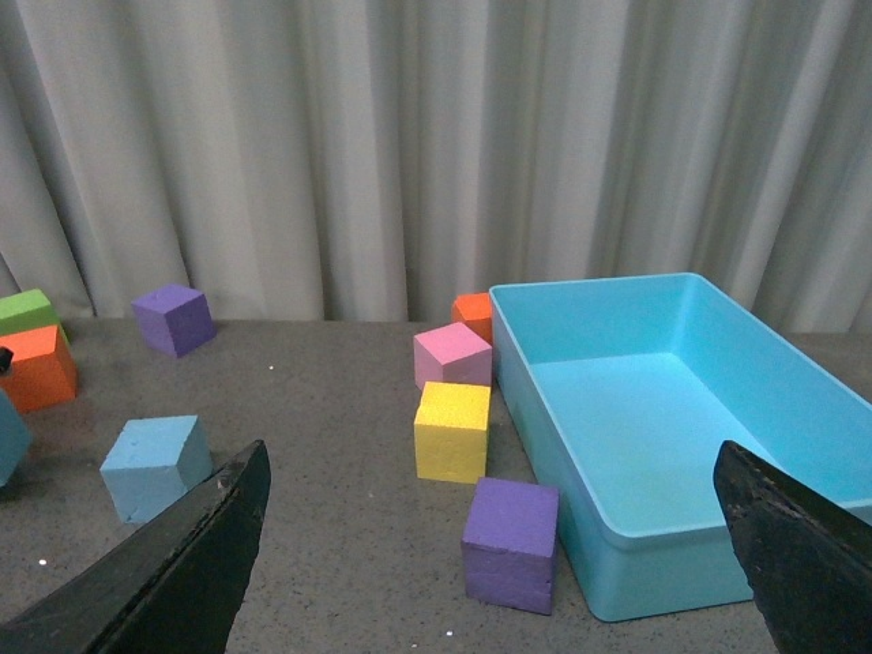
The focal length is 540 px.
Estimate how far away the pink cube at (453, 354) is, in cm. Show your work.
True size ≈ 7.9 cm
Endpoints: (414, 357), (491, 353)
Apparent size = sqrt((491 - 414)^2 + (357 - 353)^2) = 77 px
Distance from the camera = focal length * true size / apparent size = 540 * 7.9 / 77 = 55.4 cm
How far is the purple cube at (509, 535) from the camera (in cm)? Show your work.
True size ≈ 8.0 cm
Endpoints: (504, 605), (513, 482)
Apparent size = sqrt((513 - 504)^2 + (605 - 482)^2) = 123 px
Distance from the camera = focal length * true size / apparent size = 540 * 8.0 / 123 = 35.1 cm
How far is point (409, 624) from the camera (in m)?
0.355
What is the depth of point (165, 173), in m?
0.643
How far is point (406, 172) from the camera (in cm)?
65.2
